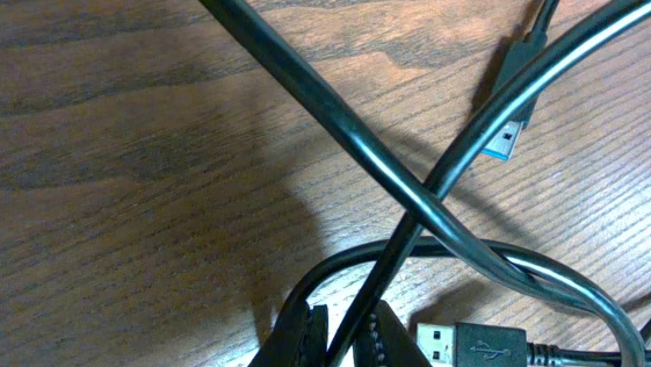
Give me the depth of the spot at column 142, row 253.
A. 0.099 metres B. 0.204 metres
A
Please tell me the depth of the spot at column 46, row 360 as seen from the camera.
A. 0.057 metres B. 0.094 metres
B
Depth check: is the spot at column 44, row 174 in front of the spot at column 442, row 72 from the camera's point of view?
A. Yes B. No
A
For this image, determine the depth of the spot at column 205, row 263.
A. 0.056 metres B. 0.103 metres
B
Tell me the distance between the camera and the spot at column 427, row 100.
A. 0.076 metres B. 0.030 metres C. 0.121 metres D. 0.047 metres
C
